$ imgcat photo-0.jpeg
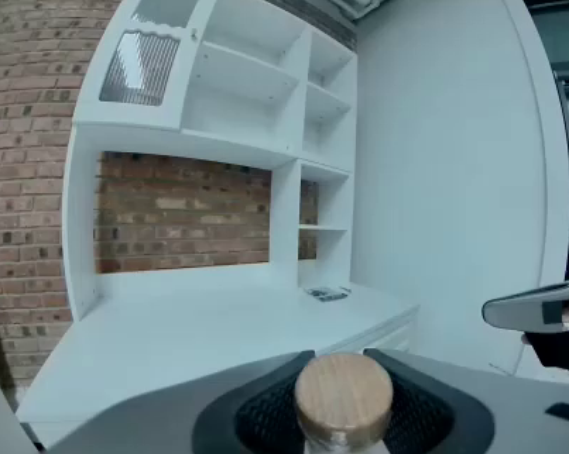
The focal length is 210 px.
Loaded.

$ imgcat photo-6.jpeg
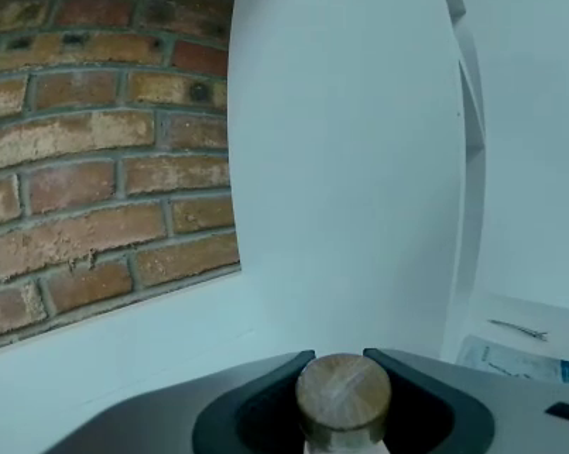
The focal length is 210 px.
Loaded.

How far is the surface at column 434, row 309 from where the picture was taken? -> 91 mm
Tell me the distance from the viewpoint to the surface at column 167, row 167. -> 276 mm
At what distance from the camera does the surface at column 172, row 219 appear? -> 285 mm
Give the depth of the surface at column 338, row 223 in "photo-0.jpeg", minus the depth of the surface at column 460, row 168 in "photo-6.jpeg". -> 889 mm
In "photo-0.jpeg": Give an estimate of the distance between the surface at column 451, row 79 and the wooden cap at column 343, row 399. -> 1107 mm
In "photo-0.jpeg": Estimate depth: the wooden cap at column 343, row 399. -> 61 mm
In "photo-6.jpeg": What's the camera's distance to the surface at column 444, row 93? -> 77 mm
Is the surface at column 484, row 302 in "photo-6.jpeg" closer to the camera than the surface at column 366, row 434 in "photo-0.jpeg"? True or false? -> false
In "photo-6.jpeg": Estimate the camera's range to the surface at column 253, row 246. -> 229 mm
